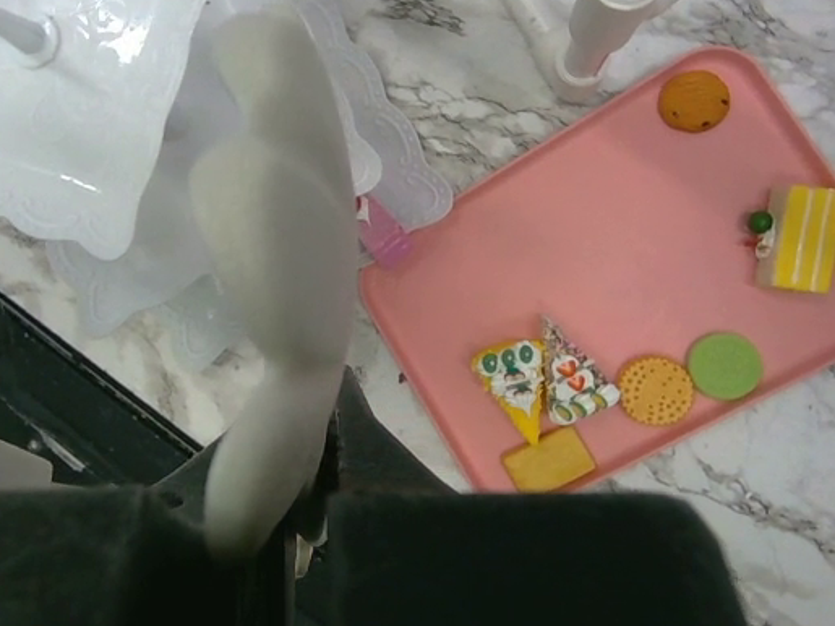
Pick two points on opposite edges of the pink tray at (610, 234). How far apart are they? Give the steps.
Real size ≈ 22.1 cm
Edge pixels: (545, 144), (708, 423)
Size in pixels = sqrt((708 - 545)^2 + (423 - 144)^2) = 323 px
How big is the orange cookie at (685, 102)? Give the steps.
Real size ≈ 4.4 cm
Edge pixels: (659, 102), (728, 102)
Size in pixels = 728 - 659 = 69 px
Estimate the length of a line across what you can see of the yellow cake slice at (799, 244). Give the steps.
Real size ≈ 6.5 cm
Edge pixels: (792, 290), (808, 187)
Size in pixels = sqrt((808 - 792)^2 + (290 - 187)^2) = 104 px
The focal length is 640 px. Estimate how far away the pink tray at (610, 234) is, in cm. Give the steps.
Distance = focal length * real size / size in pixels = 640 * 22.1 / 323 = 43.8 cm
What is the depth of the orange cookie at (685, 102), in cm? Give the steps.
Distance = focal length * real size / size in pixels = 640 * 4.4 / 69 = 40.8 cm
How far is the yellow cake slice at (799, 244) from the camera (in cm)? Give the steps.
Distance = focal length * real size / size in pixels = 640 * 6.5 / 104 = 40.0 cm
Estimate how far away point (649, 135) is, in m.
0.435
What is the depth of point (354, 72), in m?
0.464
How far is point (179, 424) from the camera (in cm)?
51.9
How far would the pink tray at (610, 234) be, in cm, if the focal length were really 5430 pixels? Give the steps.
Distance = focal length * real size / size in pixels = 5430 * 22.1 / 323 = 371.5 cm
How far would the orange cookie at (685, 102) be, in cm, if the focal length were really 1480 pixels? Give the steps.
Distance = focal length * real size / size in pixels = 1480 * 4.4 / 69 = 94.4 cm
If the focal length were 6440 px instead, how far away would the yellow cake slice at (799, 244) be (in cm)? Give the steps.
Distance = focal length * real size / size in pixels = 6440 * 6.5 / 104 = 402.5 cm
